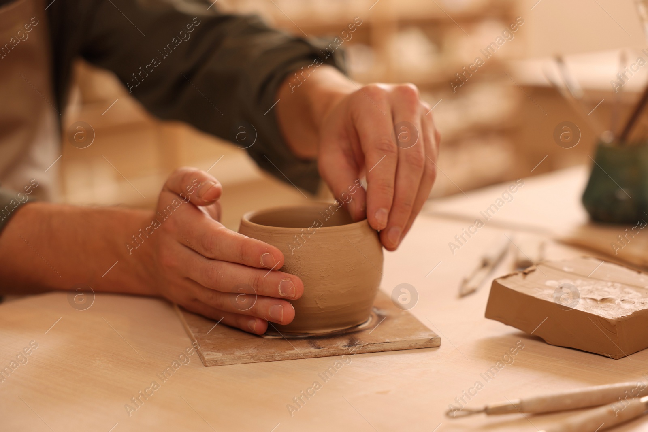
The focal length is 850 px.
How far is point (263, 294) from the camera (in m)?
0.539
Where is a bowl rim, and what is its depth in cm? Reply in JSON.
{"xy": [293, 228], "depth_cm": 53.5}
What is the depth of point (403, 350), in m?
0.544
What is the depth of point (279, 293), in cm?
53.3
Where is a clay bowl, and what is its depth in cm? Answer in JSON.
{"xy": [322, 263], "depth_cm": 54.1}
